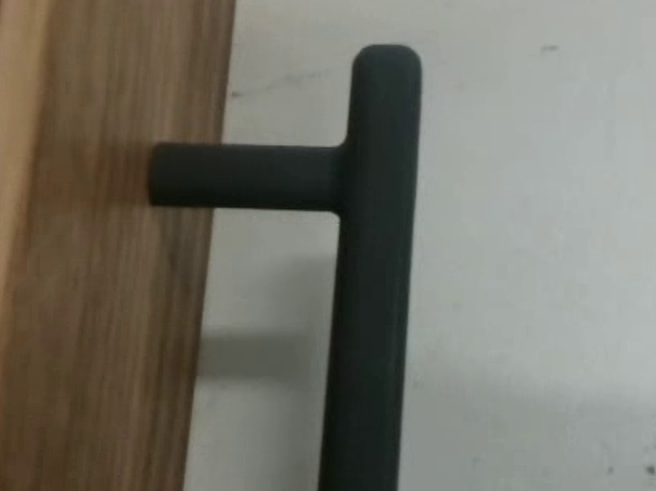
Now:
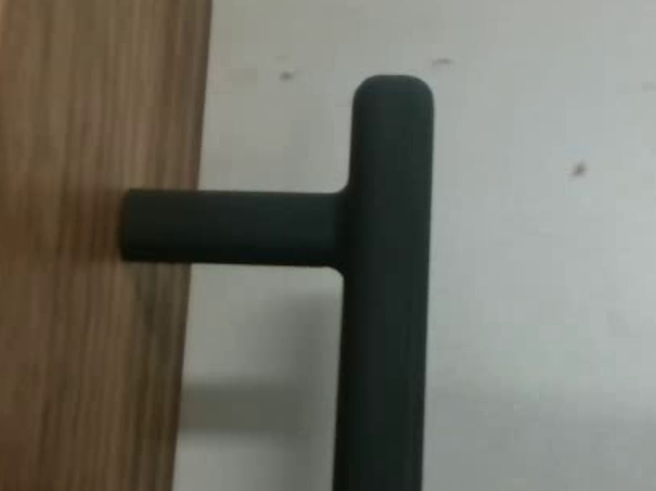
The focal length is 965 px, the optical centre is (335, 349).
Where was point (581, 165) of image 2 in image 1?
out of view
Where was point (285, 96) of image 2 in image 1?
hidden
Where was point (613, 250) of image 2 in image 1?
out of view
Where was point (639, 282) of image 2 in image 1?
out of view
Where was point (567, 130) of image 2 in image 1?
out of view
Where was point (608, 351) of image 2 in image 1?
out of view
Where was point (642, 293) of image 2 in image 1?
out of view
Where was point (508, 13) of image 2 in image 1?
[615, 4]
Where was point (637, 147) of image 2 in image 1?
out of view
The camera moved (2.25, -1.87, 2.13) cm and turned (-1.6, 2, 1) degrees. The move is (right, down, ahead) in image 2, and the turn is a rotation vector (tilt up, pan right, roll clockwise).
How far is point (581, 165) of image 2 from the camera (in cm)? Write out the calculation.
Same point in image 1: out of view, so can't triangulate
Depth: about 24.0 cm
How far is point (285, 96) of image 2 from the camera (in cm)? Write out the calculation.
Same point in image 1: hidden, so can't triangulate
Depth: about 25.2 cm
